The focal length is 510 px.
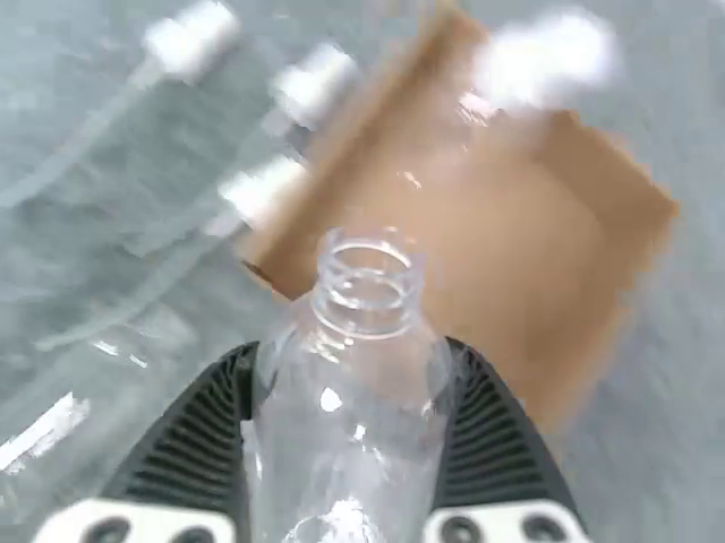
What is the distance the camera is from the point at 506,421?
0.099m

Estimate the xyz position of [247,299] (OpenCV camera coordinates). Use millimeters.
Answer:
(-73, 16, 298)

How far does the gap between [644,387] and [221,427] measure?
0.367 metres

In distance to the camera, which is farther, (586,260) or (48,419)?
(586,260)

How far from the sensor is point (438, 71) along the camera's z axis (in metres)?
0.370

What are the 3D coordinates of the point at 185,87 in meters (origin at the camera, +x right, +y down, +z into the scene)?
(-0.119, -0.118, 0.327)

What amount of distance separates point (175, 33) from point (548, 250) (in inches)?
11.39

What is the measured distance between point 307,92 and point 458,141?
11.2 cm

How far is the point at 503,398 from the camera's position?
10.6 centimetres

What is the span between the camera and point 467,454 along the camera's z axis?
0.093m

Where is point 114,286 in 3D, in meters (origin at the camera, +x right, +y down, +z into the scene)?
(-0.147, 0.008, 0.293)

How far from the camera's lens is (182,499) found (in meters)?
0.082

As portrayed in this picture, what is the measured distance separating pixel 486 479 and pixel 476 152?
1.027ft

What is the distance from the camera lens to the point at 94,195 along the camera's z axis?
0.300m

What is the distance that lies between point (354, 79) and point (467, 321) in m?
0.183

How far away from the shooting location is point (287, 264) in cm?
31.2

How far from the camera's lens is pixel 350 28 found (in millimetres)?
354

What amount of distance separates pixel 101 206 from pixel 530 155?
0.947 feet

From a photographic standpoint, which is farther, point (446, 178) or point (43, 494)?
point (446, 178)

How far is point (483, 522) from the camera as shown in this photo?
80 millimetres
